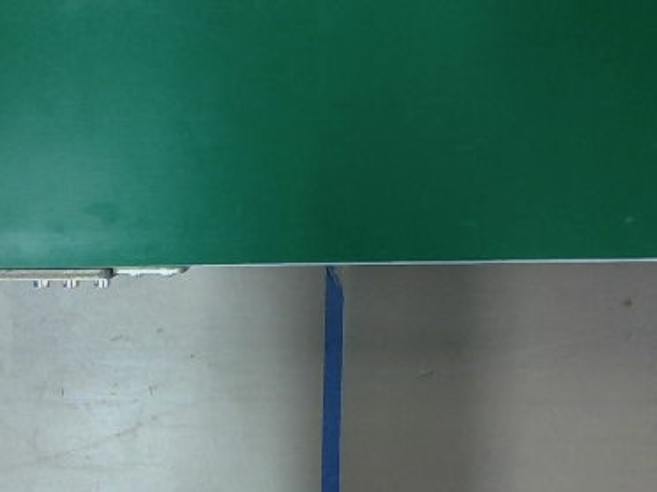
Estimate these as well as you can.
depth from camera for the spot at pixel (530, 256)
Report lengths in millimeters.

383 mm

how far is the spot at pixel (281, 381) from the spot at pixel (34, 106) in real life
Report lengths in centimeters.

19.6 cm

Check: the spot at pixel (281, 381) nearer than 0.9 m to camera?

Yes

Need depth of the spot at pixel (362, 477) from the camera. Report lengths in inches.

18.1 in

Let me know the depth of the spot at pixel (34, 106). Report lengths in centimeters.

36.4 cm

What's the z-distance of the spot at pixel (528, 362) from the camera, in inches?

18.1 in

